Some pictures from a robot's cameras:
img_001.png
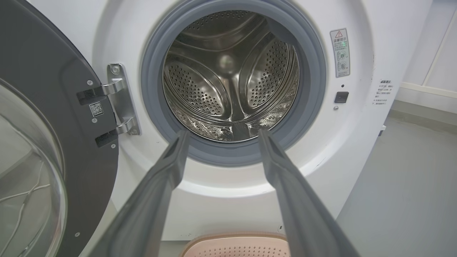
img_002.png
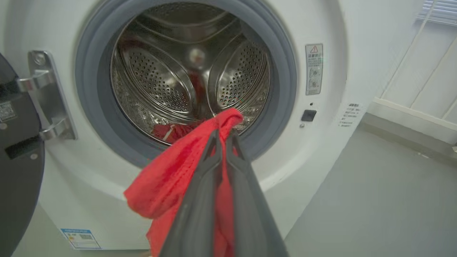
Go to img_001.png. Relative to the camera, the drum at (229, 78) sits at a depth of 0.701 meters.
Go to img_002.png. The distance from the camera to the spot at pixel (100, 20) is 0.210 meters.
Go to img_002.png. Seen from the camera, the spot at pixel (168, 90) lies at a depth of 0.675 meters.
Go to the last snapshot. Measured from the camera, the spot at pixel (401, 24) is 0.230 meters away.
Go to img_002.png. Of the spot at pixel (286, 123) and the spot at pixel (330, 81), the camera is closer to the spot at pixel (330, 81).
